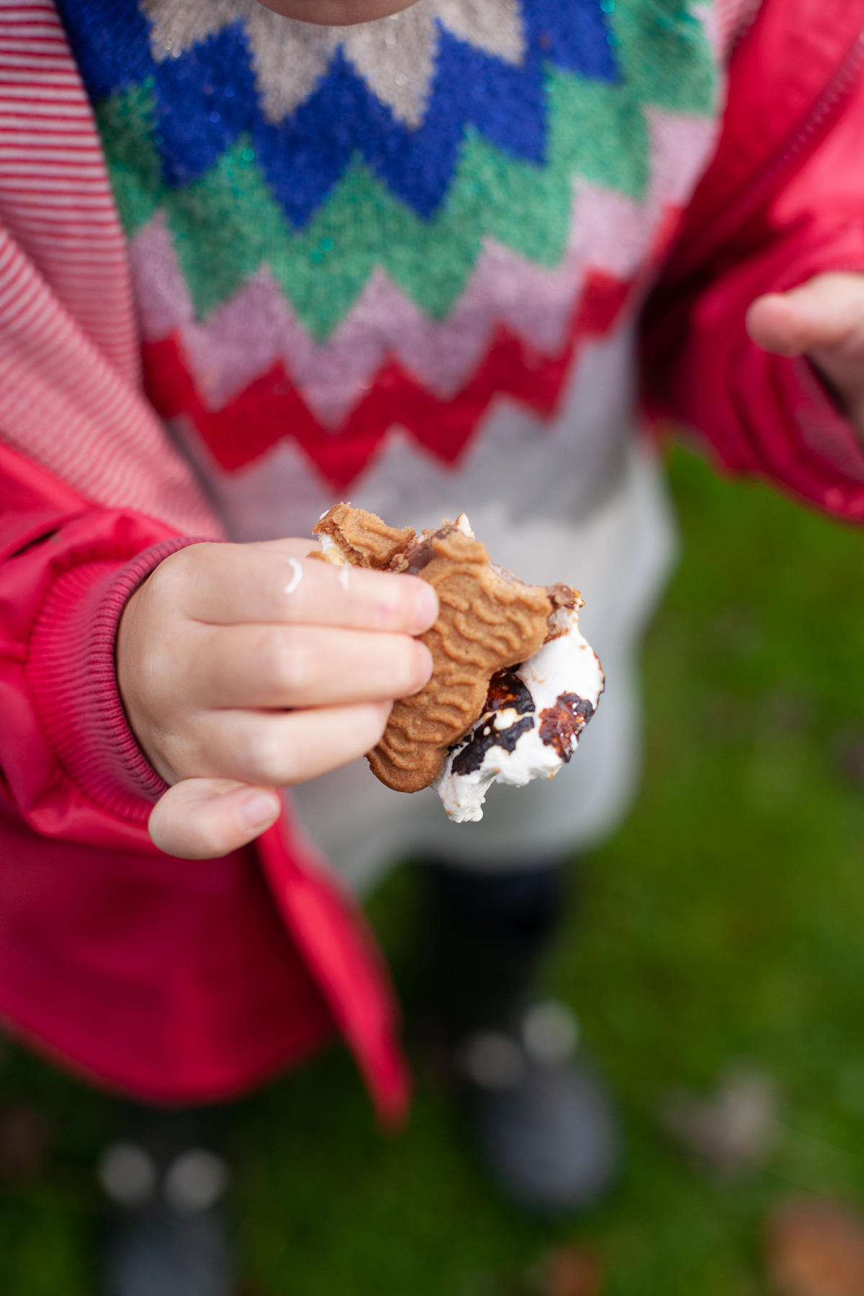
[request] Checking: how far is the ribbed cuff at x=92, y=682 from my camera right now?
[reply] 14 inches
